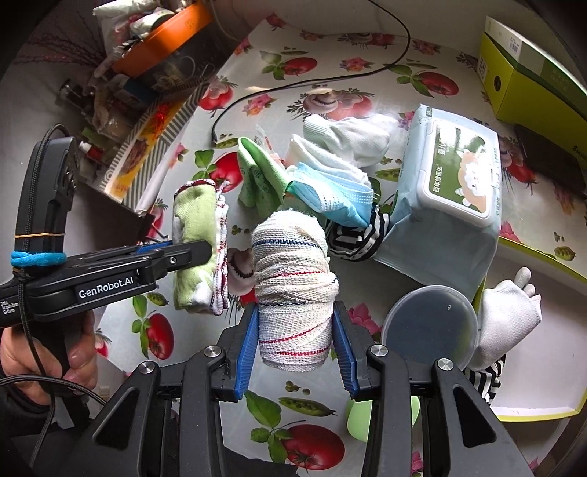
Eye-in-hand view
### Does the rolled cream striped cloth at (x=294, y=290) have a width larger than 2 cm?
yes

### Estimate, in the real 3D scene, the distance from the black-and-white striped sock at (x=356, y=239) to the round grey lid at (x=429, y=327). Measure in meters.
0.09 m

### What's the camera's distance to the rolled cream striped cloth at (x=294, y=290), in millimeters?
102 mm

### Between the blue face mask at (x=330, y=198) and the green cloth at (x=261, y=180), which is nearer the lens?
the blue face mask

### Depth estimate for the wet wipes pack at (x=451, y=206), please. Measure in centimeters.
12 cm

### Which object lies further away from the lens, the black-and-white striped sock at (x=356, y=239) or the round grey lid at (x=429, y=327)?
the black-and-white striped sock

